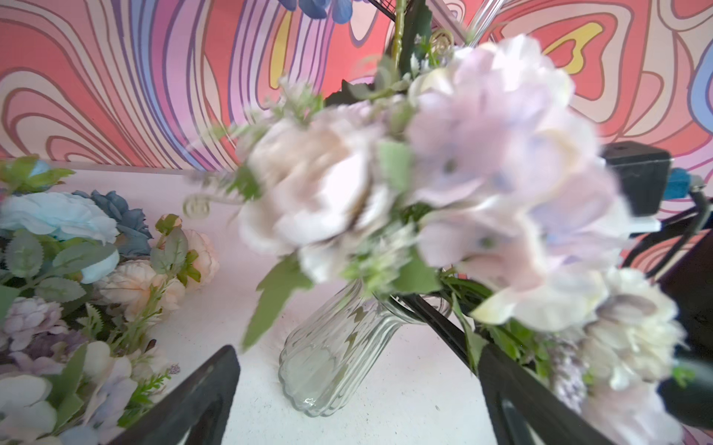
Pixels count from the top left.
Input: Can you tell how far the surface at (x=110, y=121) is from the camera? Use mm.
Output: Maybe 380 mm.
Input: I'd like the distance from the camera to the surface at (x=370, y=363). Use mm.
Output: About 265 mm from the camera.
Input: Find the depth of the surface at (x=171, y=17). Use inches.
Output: Approximately 14 in.
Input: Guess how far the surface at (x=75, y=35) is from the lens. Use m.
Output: About 0.31 m from the camera.
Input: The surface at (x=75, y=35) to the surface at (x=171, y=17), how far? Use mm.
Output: It comes to 111 mm.
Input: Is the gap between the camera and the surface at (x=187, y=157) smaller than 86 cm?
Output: yes
